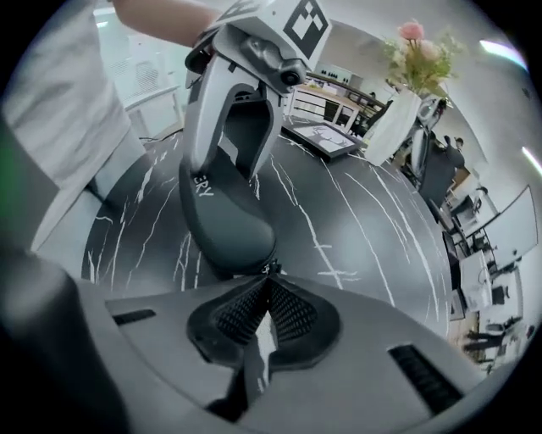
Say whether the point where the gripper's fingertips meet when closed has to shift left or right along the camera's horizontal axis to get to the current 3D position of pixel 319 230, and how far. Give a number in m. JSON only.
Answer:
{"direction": "right", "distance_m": 0.068}

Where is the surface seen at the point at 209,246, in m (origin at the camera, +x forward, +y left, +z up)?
(0.088, 0.046, -0.026)

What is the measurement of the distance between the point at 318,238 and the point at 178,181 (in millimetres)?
215

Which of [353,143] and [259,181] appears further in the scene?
[353,143]

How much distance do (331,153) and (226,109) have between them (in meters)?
0.227

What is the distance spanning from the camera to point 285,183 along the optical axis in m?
0.191

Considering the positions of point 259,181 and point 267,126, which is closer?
point 267,126

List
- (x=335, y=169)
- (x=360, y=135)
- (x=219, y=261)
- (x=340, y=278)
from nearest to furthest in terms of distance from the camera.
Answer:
(x=219, y=261) → (x=340, y=278) → (x=335, y=169) → (x=360, y=135)

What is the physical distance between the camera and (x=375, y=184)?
233 mm

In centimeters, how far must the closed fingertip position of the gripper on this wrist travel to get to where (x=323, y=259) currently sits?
7.2

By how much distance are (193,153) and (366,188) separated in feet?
0.930

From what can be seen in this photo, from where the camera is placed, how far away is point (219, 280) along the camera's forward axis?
11.0cm

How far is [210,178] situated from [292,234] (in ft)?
0.345

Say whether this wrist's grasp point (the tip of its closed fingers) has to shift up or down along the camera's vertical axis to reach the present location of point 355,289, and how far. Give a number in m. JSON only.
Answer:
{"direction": "down", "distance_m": 0.036}

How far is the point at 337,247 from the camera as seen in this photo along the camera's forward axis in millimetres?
144

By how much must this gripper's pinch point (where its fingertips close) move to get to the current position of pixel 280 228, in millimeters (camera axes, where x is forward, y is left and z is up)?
(43, -19, 34)

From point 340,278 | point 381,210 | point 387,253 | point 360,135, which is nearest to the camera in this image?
point 340,278

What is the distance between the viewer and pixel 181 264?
0.365ft

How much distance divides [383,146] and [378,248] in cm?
26.2

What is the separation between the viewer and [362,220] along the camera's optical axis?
0.173 metres

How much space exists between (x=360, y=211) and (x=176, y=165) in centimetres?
32.0

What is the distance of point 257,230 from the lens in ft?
0.323

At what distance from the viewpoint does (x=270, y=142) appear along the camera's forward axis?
0.473 ft

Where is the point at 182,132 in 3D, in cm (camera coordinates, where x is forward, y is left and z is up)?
(25.1, 22.2, 20.0)

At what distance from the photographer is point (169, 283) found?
0.099 metres

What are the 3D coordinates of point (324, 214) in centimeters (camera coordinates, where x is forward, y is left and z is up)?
(17.0, -7.5, -0.3)
